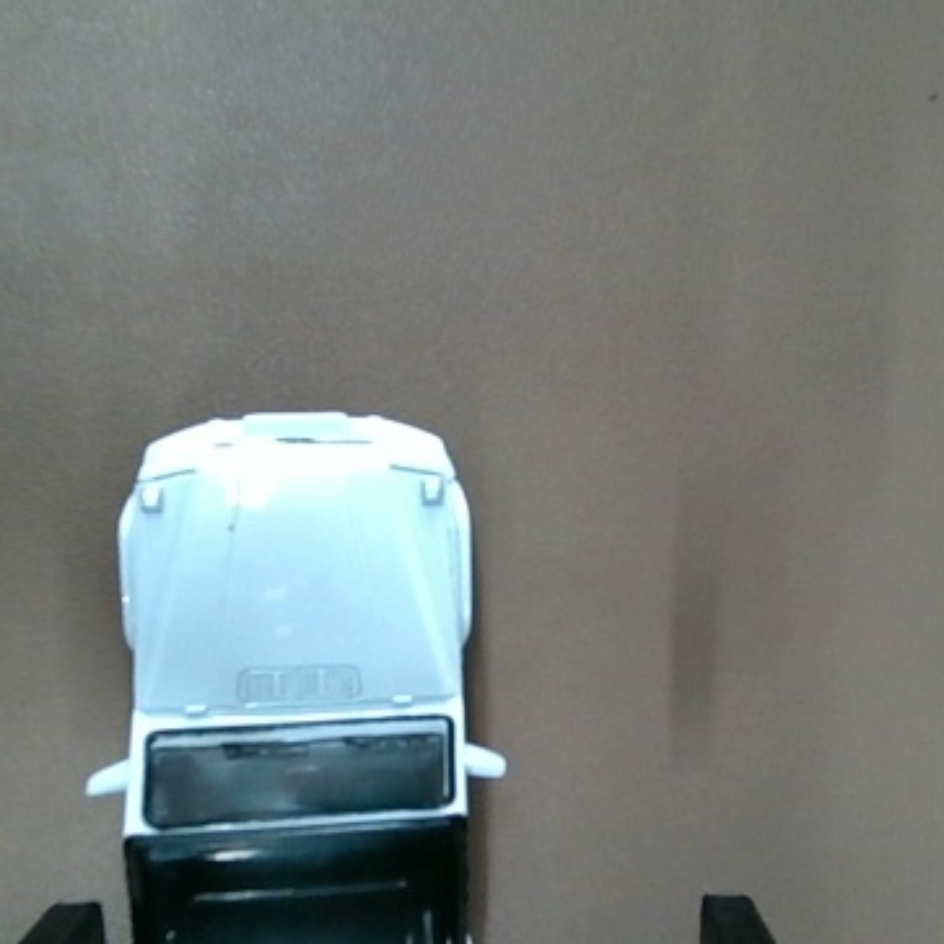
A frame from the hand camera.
To be aimed dead at the white jeep toy at (x=296, y=761), I should move in my camera view up.
To line the gripper up with the white jeep toy at (x=296, y=761), it needs to move 1.3 centimetres to the left.
The estimated depth of the white jeep toy at (x=296, y=761) from the camera is 13.3 centimetres.
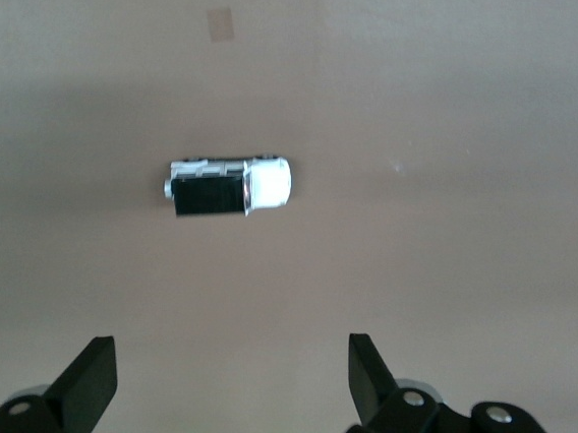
To be aimed dead at the jeep at (x=228, y=186), I should move in my camera view up.
To line the gripper up with the jeep at (x=228, y=186), it needs to move 2.1 centimetres to the left.
The estimated depth of the jeep at (x=228, y=186) from the camera is 39.7 centimetres.
